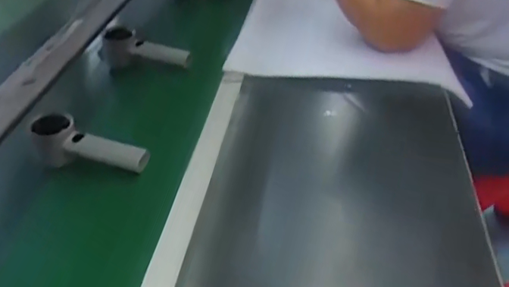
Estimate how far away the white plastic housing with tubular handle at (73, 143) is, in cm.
67.2
